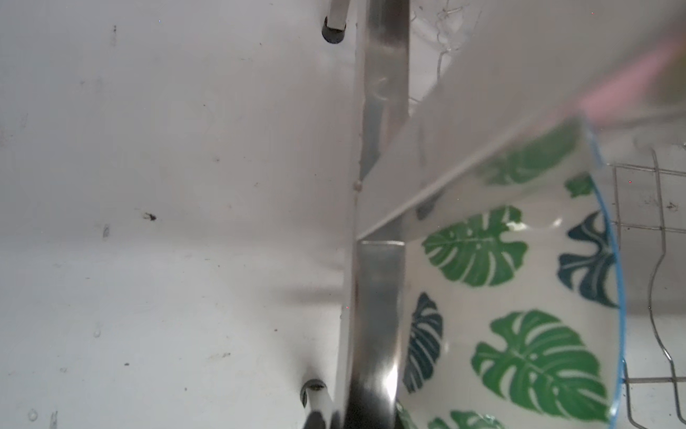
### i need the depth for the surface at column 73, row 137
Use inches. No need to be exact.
9in

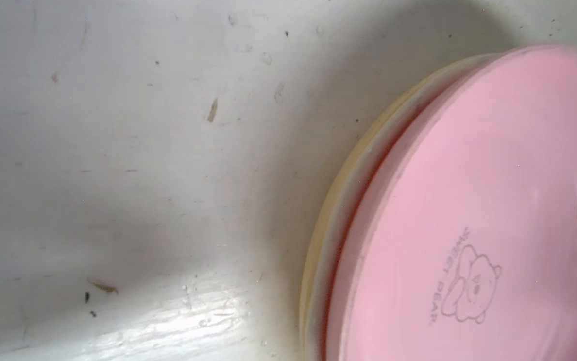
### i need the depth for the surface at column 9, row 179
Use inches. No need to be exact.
4in

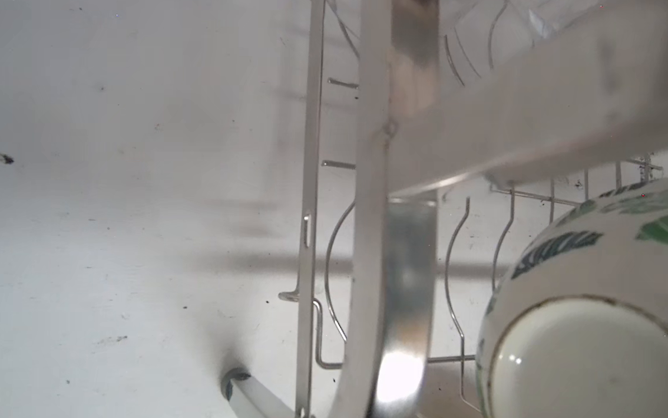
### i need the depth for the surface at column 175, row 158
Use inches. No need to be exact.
8in

